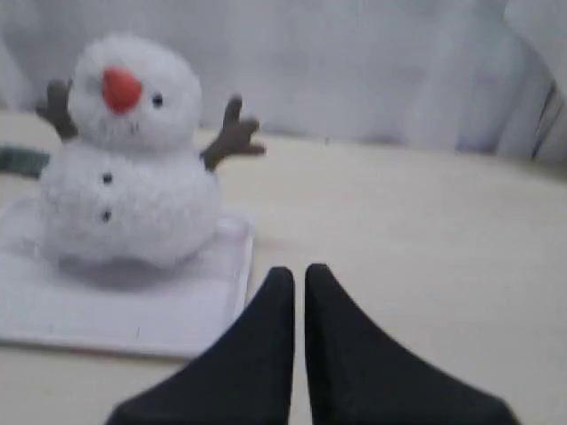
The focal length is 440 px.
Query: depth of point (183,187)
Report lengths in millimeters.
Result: Estimated at 375 mm.
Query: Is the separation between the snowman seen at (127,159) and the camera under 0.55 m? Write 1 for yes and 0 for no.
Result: 1
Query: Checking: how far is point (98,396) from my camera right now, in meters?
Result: Roughly 0.309 m from the viewpoint.
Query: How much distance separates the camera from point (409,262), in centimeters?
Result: Looks like 47.9 cm.
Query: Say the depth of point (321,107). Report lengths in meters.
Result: 0.708 m or so.
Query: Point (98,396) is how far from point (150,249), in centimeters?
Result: My estimate is 12.0 cm.
